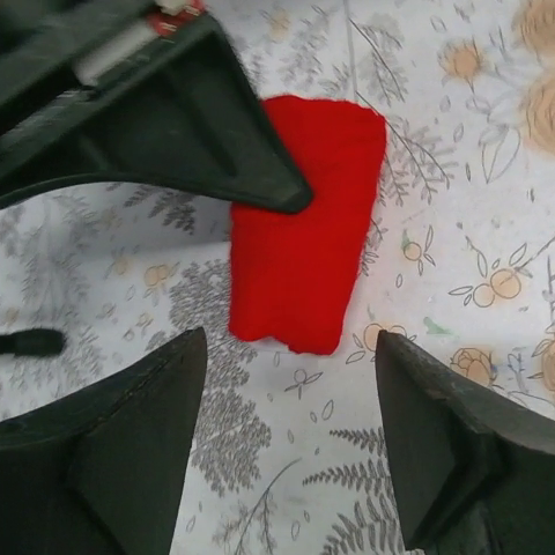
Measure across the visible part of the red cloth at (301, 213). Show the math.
Real span ≈ 10.6 cm
Edges: (272, 336), (328, 101)
Apparent span = √((328 − 272)² + (336 − 101)²) = 242 px
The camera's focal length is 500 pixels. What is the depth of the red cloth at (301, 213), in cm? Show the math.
Depth = focal length × real span / apparent span = 500 × 10.6 / 242 = 21.9 cm
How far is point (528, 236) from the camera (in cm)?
20.9
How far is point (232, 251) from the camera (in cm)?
22.1
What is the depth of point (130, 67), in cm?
16.7
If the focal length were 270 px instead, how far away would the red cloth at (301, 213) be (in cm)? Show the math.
Depth = focal length × real span / apparent span = 270 × 10.6 / 242 = 11.8 cm
